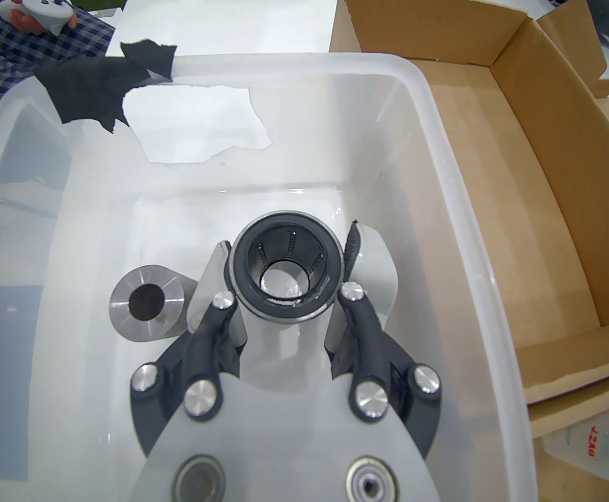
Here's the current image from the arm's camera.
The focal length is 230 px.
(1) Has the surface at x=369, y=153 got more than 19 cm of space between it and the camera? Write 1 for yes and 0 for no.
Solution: 0
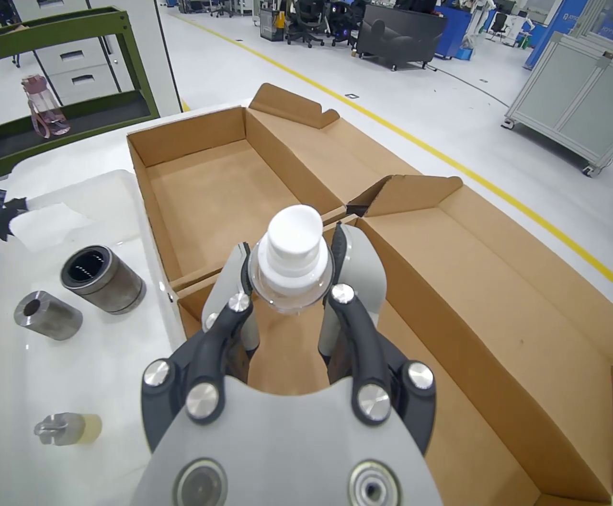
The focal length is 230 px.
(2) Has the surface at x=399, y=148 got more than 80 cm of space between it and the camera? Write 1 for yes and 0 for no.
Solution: 1
